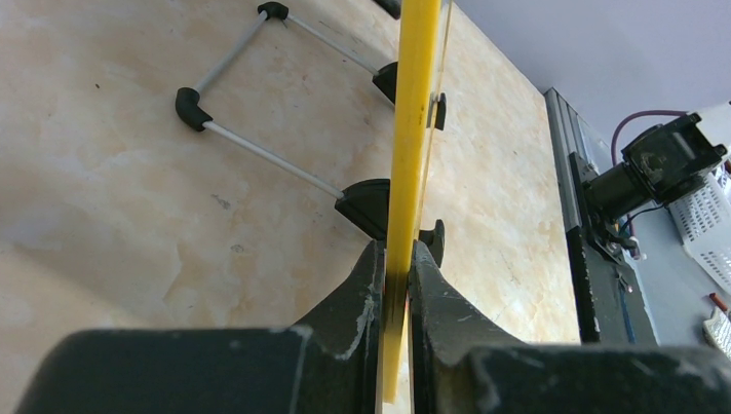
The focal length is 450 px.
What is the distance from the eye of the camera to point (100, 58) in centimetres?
22.5

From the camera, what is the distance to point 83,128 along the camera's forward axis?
201 millimetres

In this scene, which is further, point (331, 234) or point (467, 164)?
point (467, 164)

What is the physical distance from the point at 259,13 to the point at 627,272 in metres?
0.502

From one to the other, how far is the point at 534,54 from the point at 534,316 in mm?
593

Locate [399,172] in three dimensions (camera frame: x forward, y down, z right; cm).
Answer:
(9.4, -0.7, 0.7)

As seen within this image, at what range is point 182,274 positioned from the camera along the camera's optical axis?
0.195m

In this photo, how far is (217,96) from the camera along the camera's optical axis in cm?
26.1

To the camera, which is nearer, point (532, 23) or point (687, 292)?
point (687, 292)

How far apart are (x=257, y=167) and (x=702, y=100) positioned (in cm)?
87.2

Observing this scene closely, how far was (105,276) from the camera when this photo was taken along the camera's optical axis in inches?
6.94

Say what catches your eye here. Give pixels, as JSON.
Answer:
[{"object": "wire stand", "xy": [231, 53]}]

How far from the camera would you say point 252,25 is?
31.7cm

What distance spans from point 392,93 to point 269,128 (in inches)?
5.58

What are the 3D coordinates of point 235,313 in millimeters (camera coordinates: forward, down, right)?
(201, 47, -57)

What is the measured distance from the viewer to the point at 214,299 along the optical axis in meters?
0.198

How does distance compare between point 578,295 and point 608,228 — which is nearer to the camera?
point 578,295

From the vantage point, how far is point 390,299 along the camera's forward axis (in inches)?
4.84
